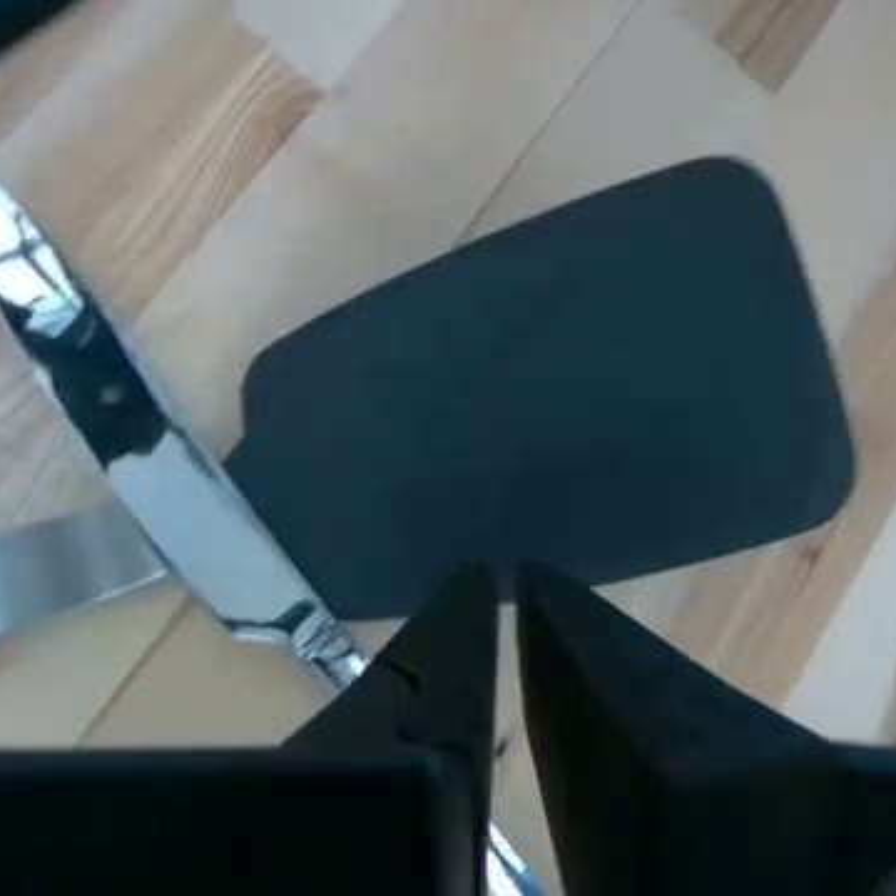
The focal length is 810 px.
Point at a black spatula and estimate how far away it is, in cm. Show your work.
Position in the image: (543, 387)
Edges: (256, 509), (816, 323)
Size in pixels = sqrt((816 - 256)^2 + (509 - 323)^2) = 590 px
Physical size ≈ 11.8 cm
Depth = focal length * physical size / size in pixels = 810 * 11.8 / 590 = 16.2 cm
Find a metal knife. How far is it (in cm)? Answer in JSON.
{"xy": [120, 449], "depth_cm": 15.5}
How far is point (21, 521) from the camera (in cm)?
16.3
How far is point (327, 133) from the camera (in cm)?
18.2
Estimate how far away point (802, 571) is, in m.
0.203
